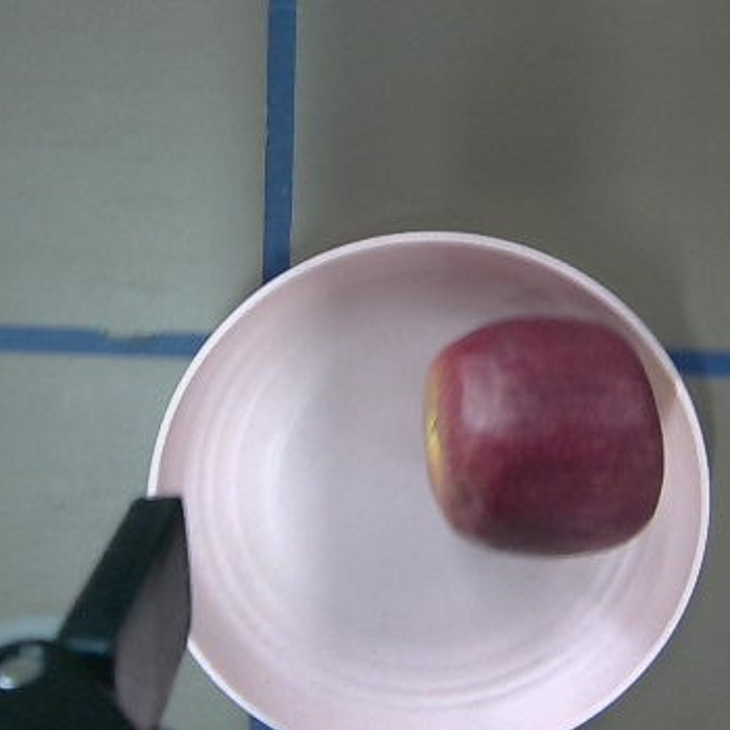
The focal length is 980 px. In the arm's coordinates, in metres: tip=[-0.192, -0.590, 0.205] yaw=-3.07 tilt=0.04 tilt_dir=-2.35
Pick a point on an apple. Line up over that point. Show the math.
Apple: pixel (545, 439)
Going straight down, the gripper lands at: (434, 293)
Offset right in the picture ≈ 0.029 m
Offset up in the picture ≈ -0.030 m
Picture right, in the arm's axes = (cos(yaw), sin(yaw)) = (cos(-3.07), sin(-3.07)) = (-0.997, -0.072)
Picture up, in the arm's axes = (-sin(yaw), cos(yaw)) = (0.072, -0.997)
Move = offset right × picture right + offset up × picture up = 0.029 × (-0.997, -0.072) + (-0.030) × (0.072, -0.997) = (-0.031, 0.028) m
Goal = tip + move = (-0.192, -0.590) + (-0.031, 0.028) = (-0.223, -0.562) m
Distance to move = √((-0.031)² + 0.028²) = 0.042 m
Lined up to begin with (within 0.02 m)? 0.042 ≥ 0.02, so no
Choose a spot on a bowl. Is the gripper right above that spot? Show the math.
Bowl: pixel (397, 643)
Going straight down, the gripper lands at: (434, 293)
Offset right in the picture ≈ -0.016 m
Offset up in the picture ≈ -0.138 m
Picture right, in the arm's axes = (cos(yaw), sin(yaw)) = (cos(-3.07), sin(-3.07)) = (-0.997, -0.072)
Picture up, in the arm's axes = (-sin(yaw), cos(yaw)) = (0.072, -0.997)
Move = offset right × picture right + offset up × picture up = -0.016 × (-0.997, -0.072) + (-0.138) × (0.072, -0.997) = (0.006, 0.139) m
Goal = tip + move = (-0.192, -0.590) + (0.006, 0.139) = (-0.186, -0.451) m
Distance to move = √(0.006² + 0.139²) = 0.139 m
Lined up (within 0.02 m)? 0.139 ≥ 0.02, so no
